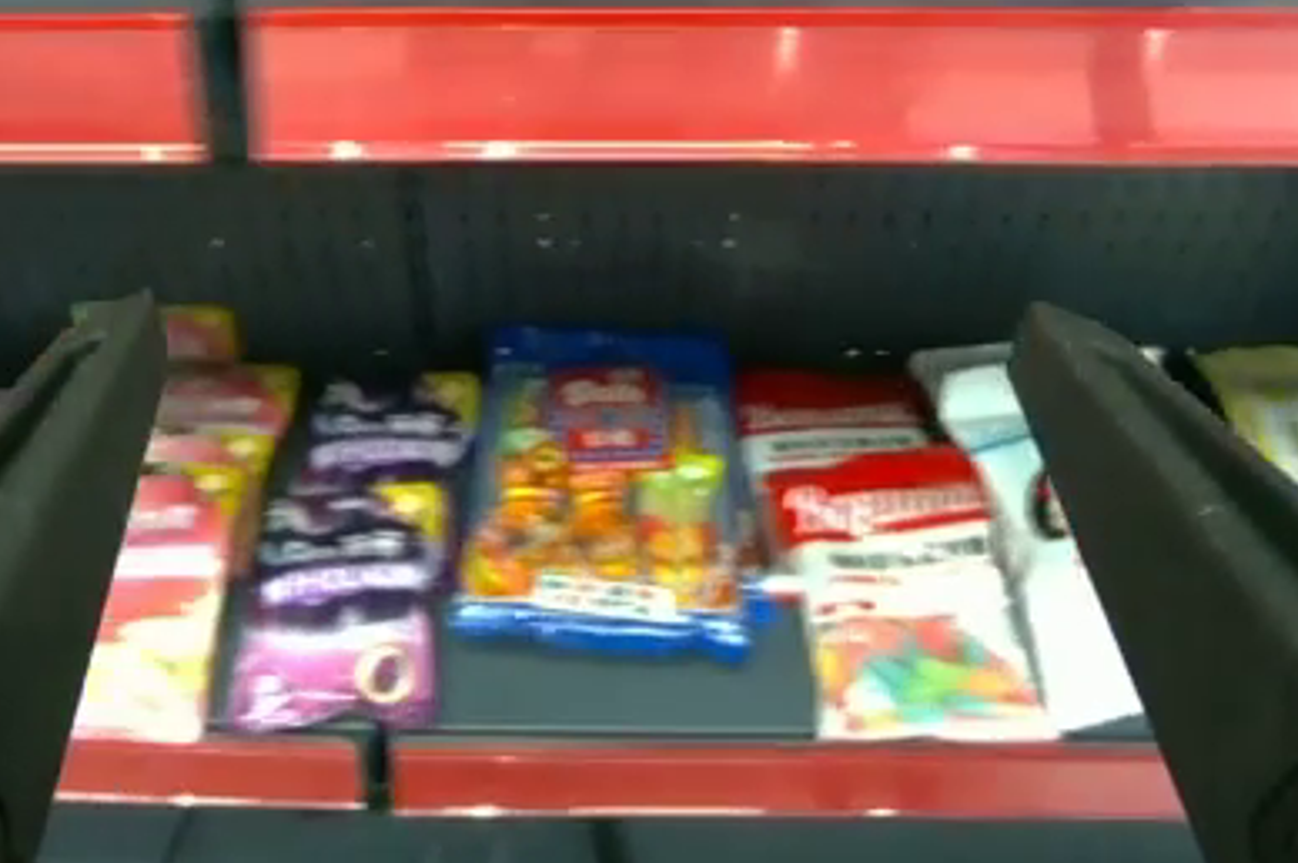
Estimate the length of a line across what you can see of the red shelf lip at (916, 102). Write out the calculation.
Physical size: about 3.9 cm
Edge pixels: (916, 11), (916, 161)
Size in the image = 161 - 11 = 150 px
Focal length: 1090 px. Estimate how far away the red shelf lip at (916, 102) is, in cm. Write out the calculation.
Depth = focal length * physical size / size in the image = 1090 * 3.9 / 150 = 28.3 cm
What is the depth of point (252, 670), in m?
0.608
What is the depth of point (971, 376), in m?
0.671
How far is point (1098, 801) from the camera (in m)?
0.586
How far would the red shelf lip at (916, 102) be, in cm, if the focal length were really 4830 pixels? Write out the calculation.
Depth = focal length * physical size / size in the image = 4830 * 3.9 / 150 = 125.6 cm
